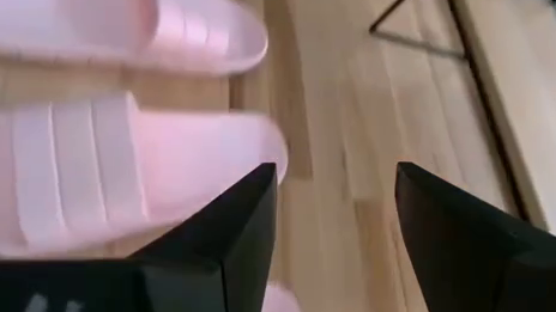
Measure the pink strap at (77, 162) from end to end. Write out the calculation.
Real size ~ 8.8 cm
Edge pixels: (71, 103), (85, 238)
Apparent size = sqrt((85 - 71)**2 + (238 - 103)**2) = 136 px
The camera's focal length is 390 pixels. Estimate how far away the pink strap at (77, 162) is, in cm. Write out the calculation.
Depth = focal length * real size / apparent size = 390 * 8.8 / 136 = 25.2 cm
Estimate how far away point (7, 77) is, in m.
0.29
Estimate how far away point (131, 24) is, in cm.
33.1
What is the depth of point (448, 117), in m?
0.54
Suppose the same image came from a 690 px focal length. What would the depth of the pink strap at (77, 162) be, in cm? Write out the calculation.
Depth = focal length * real size / apparent size = 690 * 8.8 / 136 = 44.6 cm
